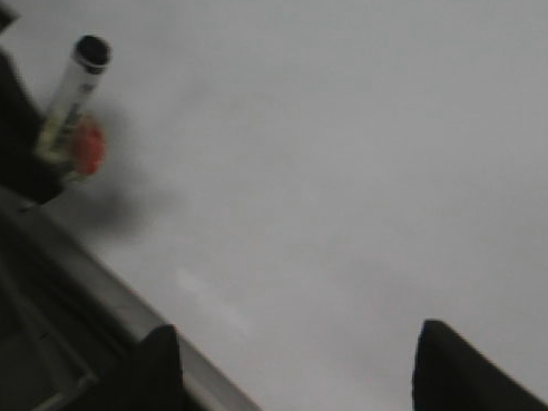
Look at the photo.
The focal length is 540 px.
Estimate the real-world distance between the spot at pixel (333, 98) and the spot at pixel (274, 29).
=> About 7 cm.
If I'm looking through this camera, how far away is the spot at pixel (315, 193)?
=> About 30 cm.
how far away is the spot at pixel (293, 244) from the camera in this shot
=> About 29 cm.
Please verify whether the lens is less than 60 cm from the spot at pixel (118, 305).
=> Yes.
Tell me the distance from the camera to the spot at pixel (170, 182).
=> About 34 cm.
